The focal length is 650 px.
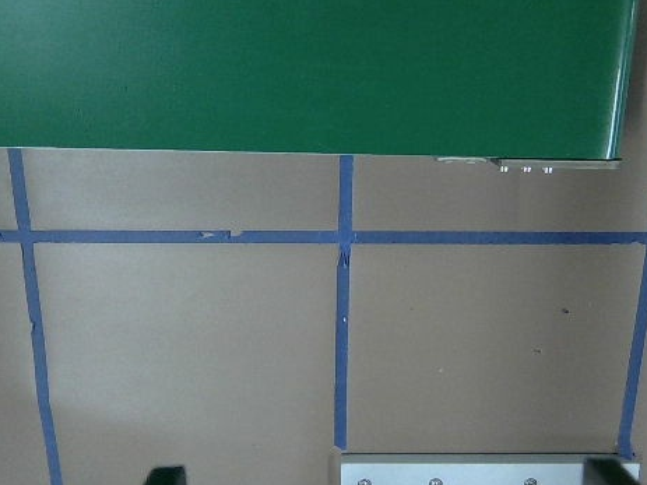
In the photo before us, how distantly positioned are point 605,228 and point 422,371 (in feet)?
0.594

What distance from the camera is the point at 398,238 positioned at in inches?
19.59

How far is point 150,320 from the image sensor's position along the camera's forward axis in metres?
0.521

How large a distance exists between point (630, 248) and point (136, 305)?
1.274 ft

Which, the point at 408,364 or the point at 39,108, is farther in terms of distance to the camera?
the point at 408,364

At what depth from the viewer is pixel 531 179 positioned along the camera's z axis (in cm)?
48.4

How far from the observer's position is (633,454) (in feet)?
1.799

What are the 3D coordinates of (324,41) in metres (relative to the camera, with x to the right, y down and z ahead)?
(0.001, -0.121, 0.390)

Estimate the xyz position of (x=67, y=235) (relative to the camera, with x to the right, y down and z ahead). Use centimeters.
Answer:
(-19.6, -0.5, 50.2)

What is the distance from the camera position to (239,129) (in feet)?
1.324

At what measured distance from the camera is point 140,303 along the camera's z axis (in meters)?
0.517

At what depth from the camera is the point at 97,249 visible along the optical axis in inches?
19.86

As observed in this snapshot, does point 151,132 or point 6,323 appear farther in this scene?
point 6,323

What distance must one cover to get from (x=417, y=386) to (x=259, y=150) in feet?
0.808

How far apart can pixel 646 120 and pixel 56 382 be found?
50.3cm

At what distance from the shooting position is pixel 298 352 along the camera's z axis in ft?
1.727

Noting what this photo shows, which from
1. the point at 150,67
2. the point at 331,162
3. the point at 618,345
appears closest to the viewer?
the point at 150,67

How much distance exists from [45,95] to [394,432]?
369mm

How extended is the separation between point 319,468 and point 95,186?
11.68 inches

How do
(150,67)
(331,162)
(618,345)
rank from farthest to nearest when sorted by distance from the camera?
1. (618,345)
2. (331,162)
3. (150,67)

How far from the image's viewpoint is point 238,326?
0.521m

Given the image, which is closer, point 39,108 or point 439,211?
point 39,108

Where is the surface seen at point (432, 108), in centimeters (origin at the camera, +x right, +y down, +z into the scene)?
(6.7, -8.2, 39.8)
